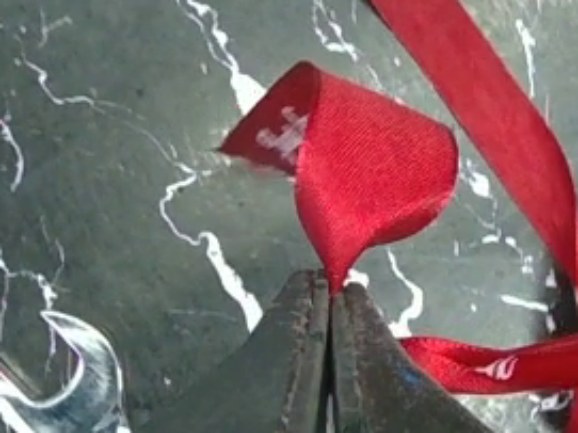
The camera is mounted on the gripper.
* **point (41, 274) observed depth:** 321 mm.
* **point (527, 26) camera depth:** 325 mm.
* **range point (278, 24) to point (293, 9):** 7 mm.
